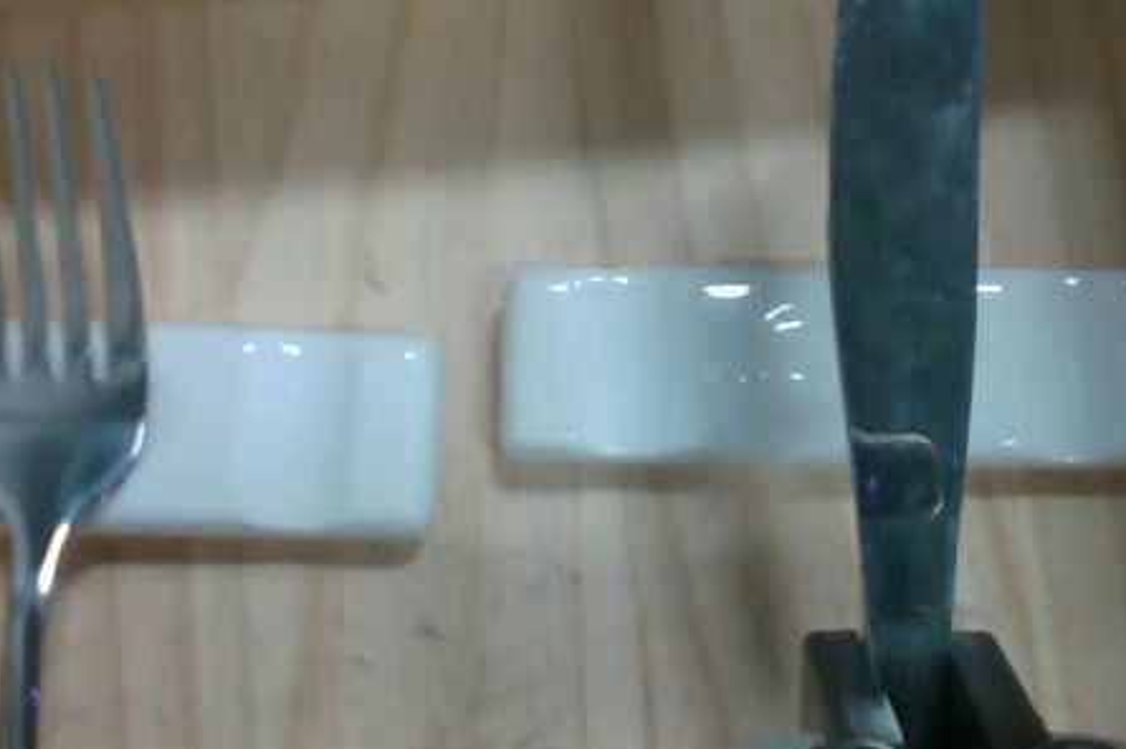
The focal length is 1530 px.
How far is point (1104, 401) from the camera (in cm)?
26.1
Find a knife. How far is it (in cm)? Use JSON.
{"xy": [904, 150], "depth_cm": 16.4}
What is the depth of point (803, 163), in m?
0.278
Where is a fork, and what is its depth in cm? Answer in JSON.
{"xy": [54, 423], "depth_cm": 24.9}
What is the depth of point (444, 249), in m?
0.271
